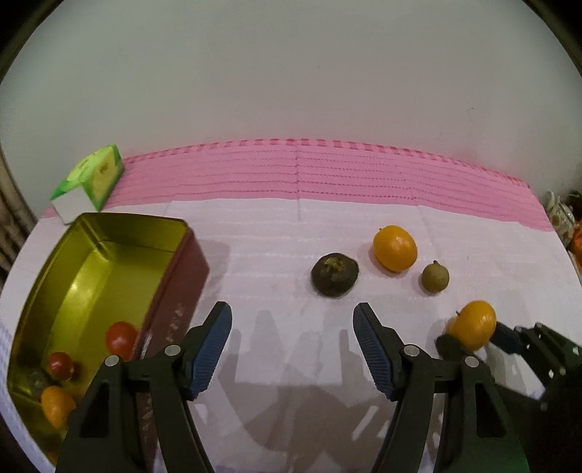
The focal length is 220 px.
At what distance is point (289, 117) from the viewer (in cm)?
31.2

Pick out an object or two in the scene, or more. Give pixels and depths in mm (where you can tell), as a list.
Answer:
- green tissue box [89, 182]
- pink-striped cloth [327, 171]: 279 mm
- gold toffee tin [91, 255]
- orange fruit [56, 406]
- patterned teapot [560, 218]
- dark fruit [335, 274]: 157 mm

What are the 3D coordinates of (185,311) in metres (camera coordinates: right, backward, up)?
(-0.077, -0.144, -0.047)

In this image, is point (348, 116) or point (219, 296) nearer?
point (219, 296)

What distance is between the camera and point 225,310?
106mm

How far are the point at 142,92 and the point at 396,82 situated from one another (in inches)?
16.60

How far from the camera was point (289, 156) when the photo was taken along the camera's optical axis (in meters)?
0.302

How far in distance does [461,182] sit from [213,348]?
39.9cm

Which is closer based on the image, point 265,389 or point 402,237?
point 265,389

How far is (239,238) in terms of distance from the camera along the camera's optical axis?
205mm

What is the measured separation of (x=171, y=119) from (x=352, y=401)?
0.446m

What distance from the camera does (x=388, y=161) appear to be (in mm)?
301

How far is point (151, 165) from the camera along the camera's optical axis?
314 mm

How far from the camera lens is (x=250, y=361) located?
0.135 metres

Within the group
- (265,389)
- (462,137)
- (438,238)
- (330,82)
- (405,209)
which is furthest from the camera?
(462,137)

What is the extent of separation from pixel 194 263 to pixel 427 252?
0.211 m

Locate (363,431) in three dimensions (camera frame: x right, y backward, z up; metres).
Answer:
(0.045, -0.101, -0.118)

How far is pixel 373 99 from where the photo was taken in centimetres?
27.8
